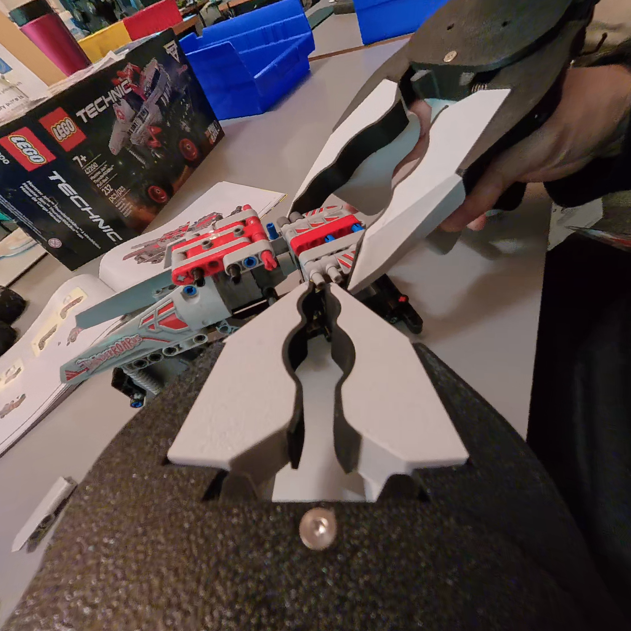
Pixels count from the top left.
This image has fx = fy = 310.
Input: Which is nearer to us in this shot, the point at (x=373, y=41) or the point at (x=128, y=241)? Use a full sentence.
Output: Between the point at (x=373, y=41) and the point at (x=128, y=241), the one closer to the camera is the point at (x=128, y=241).
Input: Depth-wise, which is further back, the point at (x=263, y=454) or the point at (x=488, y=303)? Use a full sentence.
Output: Depth comparison of the point at (x=263, y=454) and the point at (x=488, y=303): the farther is the point at (x=488, y=303).
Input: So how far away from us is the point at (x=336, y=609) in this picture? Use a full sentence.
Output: From the viewpoint of this photo, the point at (x=336, y=609) is 41 mm away.
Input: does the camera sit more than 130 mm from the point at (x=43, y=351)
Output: Yes
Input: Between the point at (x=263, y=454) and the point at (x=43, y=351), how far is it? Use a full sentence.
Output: The estimated distance from the point at (x=263, y=454) to the point at (x=43, y=351) is 322 mm.
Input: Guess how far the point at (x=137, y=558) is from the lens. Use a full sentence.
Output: The photo places the point at (x=137, y=558) at a depth of 47 mm.
